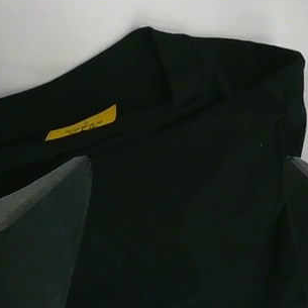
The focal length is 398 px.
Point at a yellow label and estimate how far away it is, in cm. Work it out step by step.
Pixel: (81, 124)
Edge pixels: (46, 141), (116, 112)
Apparent size = sqrt((116 - 46)^2 + (141 - 112)^2) = 76 px
Actual size: about 4.8 cm
Depth = focal length * actual size / apparent size = 398 * 4.8 / 76 = 25.1 cm
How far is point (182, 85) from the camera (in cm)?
28.6
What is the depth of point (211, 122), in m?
0.290
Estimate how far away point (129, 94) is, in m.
0.269
